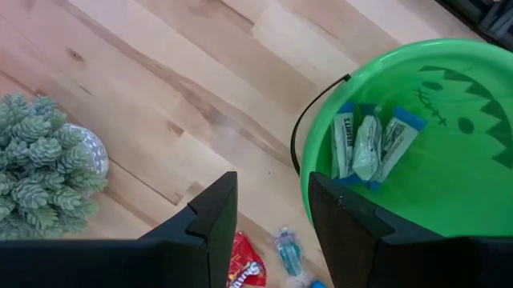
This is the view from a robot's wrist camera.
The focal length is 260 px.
<question>In a top-bottom mirrored copy of this photo, which side shows the green plastic bucket at column 444, row 78, left or right? Format: JSON</question>
<answer>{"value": "right"}</answer>
<question>Which side of the green plastic bucket at column 444, row 78 do I nudge, left or right, so it ends up closer to the middle of the image? Format: JSON</question>
<answer>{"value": "right"}</answer>
